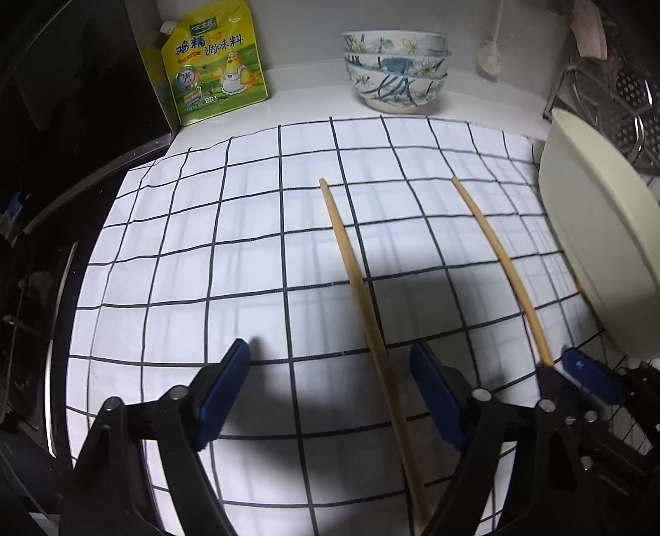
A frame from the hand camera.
### Not the pixel distance, the real one: how far is the grid-checked white cloth near (248, 256) from point (390, 276) (cm)? Return JSON.
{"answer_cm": 8.7}

### What's the depth to point (525, 182) (cm)? Return JSON.
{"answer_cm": 18.5}

### Going by depth from the camera, is the grid-checked white cloth near (248, 256) the nearer one relative to point (380, 150)? Return JSON.
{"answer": true}

### Which has the larger depth value, point (192, 322) or point (419, 146)? Return JSON.
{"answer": "point (419, 146)"}

### From this vantage point, how far off is point (328, 119) (cm)? Return JSON.
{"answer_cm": 20.0}

### how far away is point (390, 276) from the camera in this shot
[cm] Return JSON.
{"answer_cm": 14.1}

### Point (404, 221) — depth (cm)? Return JSON.
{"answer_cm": 15.9}

### Estimate the true distance between point (328, 119) and point (380, 150). [cm] Return JSON.
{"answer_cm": 5.8}

